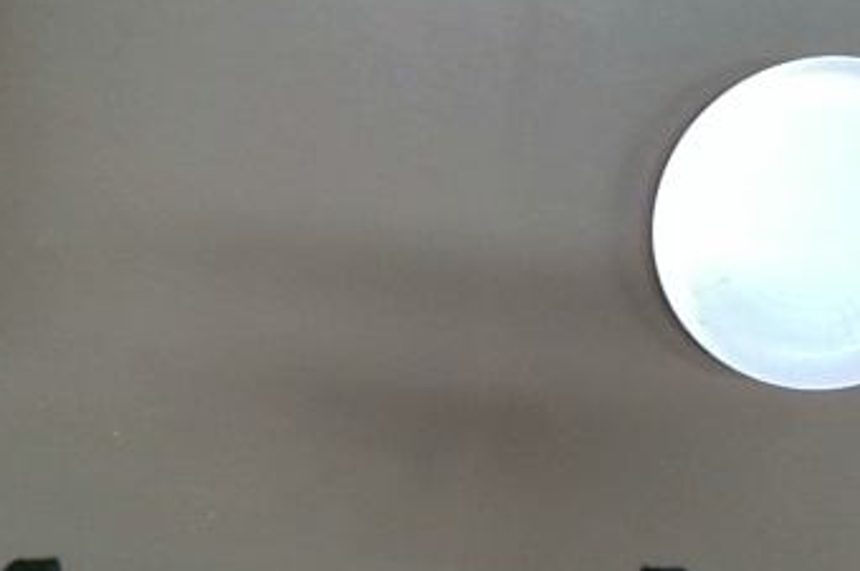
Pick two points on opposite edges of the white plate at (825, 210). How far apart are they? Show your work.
Physical size ≈ 18.5 cm
Opposite edges: (825, 59), (825, 387)
Apparent size = 387 - 59 = 328 px
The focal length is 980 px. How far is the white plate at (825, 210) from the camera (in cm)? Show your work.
Distance = focal length * physical size / apparent size = 980 * 18.5 / 328 = 55.3 cm
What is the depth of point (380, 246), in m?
0.571
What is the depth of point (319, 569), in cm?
60.9
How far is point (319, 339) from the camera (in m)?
0.583
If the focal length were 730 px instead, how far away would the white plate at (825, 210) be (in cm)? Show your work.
Distance = focal length * physical size / apparent size = 730 * 18.5 / 328 = 41.2 cm
